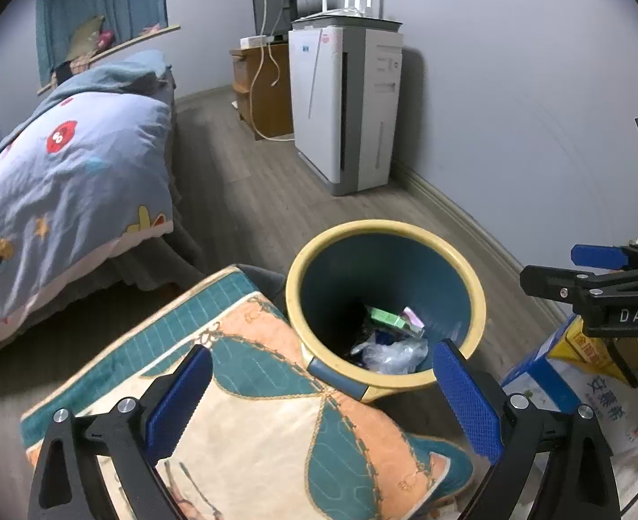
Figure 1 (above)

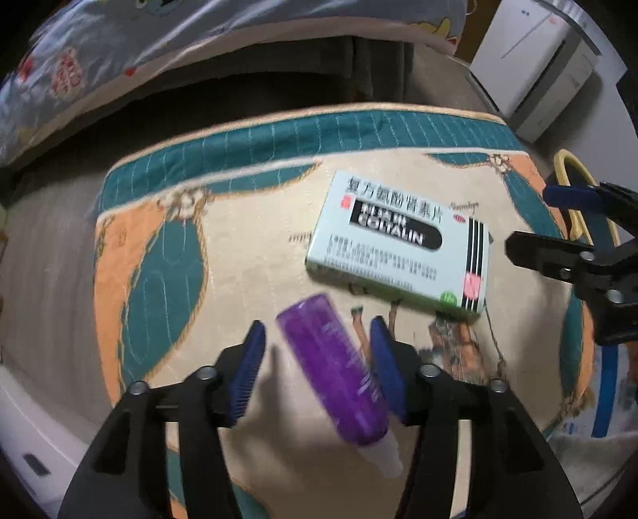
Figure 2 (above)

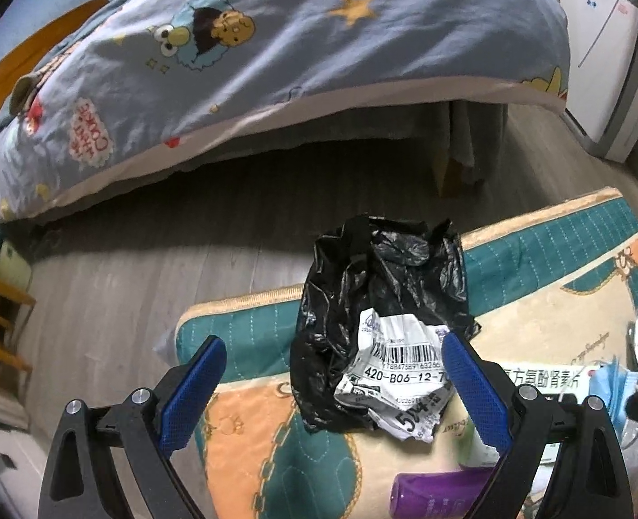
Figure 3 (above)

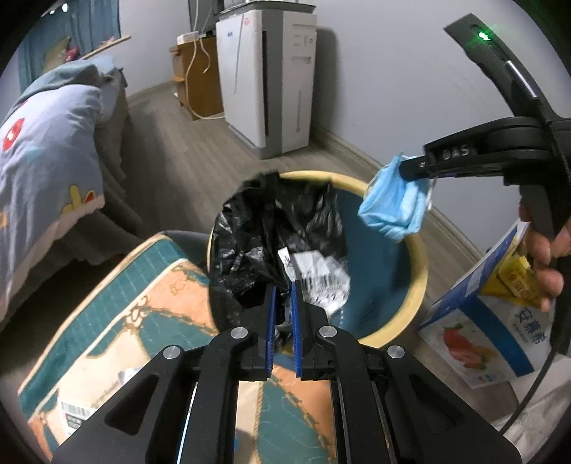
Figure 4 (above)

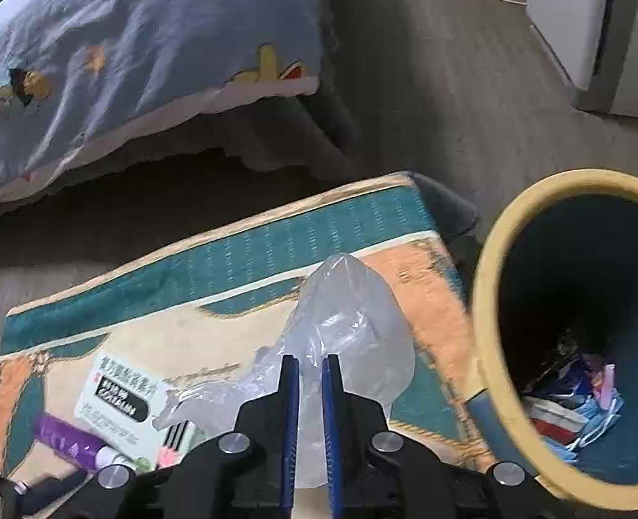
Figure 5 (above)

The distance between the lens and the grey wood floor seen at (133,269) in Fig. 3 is 0.57 m.
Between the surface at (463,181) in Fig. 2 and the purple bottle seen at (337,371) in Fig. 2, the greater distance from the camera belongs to the surface at (463,181) in Fig. 2.
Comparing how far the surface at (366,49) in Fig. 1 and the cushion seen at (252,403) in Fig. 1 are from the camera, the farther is the surface at (366,49) in Fig. 1.
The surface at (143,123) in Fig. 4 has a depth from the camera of 1.16 m.
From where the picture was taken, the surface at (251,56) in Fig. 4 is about 0.50 m away.
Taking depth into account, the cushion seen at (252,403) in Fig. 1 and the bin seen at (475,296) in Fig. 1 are 0.31 m apart.
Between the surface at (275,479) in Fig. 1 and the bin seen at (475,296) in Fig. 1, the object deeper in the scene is the bin seen at (475,296) in Fig. 1.
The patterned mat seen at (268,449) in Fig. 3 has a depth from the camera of 0.15 m.
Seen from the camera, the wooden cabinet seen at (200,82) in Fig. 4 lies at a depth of 0.92 m.
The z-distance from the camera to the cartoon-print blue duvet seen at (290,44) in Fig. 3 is 0.25 m.
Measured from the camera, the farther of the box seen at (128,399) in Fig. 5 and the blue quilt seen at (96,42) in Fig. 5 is the blue quilt.
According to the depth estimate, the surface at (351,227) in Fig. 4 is 0.35 m from the camera.
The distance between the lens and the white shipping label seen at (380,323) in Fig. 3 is 0.14 m.
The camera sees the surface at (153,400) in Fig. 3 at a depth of 0.06 m.
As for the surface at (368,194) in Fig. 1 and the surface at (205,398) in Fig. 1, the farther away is the surface at (368,194) in Fig. 1.
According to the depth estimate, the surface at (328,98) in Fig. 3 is 0.29 m from the camera.
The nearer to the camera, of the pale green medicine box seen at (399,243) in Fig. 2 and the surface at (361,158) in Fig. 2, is the pale green medicine box seen at (399,243) in Fig. 2.
